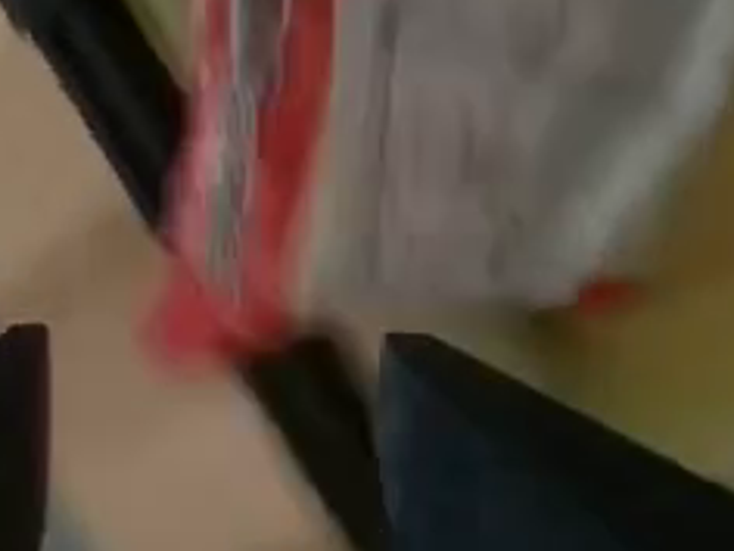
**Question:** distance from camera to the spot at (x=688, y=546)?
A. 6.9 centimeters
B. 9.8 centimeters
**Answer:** A

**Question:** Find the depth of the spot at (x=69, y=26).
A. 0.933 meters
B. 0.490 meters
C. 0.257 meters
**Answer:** C

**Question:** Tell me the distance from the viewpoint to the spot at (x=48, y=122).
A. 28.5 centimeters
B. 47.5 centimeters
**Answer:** A

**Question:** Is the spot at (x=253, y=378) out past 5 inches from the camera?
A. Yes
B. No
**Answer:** A

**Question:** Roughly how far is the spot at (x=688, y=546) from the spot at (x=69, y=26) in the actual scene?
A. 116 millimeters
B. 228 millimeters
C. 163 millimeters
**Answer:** B

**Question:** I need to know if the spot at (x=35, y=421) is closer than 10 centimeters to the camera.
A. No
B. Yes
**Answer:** B

